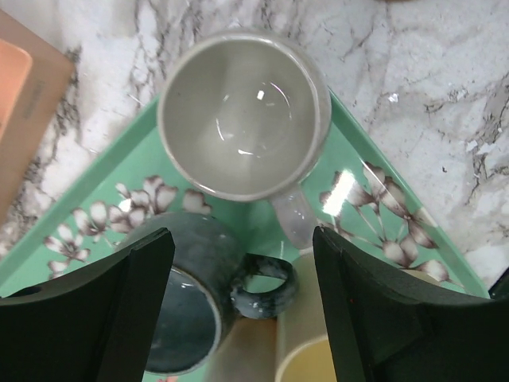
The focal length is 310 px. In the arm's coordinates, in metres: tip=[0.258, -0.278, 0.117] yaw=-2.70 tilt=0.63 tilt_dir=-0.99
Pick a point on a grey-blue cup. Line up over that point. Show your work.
Grey-blue cup: pixel (205, 294)
Where the gripper would land: (259, 187)
Offset right in the image ≈ -0.023 m
Offset up in the image ≈ -0.041 m
Image right, in the arm's axes = (cos(yaw), sin(yaw)) = (cos(-2.70), sin(-2.70)) = (-0.904, -0.427)
Image up, in the arm's axes = (-sin(yaw), cos(yaw)) = (0.427, -0.904)
Move = offset right × image right + offset up × image up = -0.023 × (-0.904, -0.427) + (-0.041) × (0.427, -0.904) = (0.003, 0.047) m
Goal = tip + move = (0.258, -0.278) + (0.003, 0.047) = (0.261, -0.231) m
Length of the move = √(0.003² + 0.047²) = 0.047 m
Already lined up (within 0.02 m)? 0.047 ≥ 0.02, so no
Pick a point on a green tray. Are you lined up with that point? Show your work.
Green tray: pixel (384, 219)
Where the gripper would land: (259, 187)
Offset right in the image ≈ 0.098 m
Offset up in the image ≈ -0.023 m
Image right, in the arm's axes = (cos(yaw), sin(yaw)) = (cos(-2.70), sin(-2.70)) = (-0.904, -0.427)
Image up, in the arm's axes = (-sin(yaw), cos(yaw)) = (0.427, -0.904)
Move = offset right × image right + offset up × image up = 0.098 × (-0.904, -0.427) + (-0.023) × (0.427, -0.904) = (-0.098, -0.021) m
Goal = tip + move = (0.258, -0.278) + (-0.098, -0.021) = (0.160, -0.299) m
Length of the move = √((-0.098)² + (-0.021)²) = 0.100 m
Lined up (within 0.02 m)? 0.100 ≥ 0.02, so no
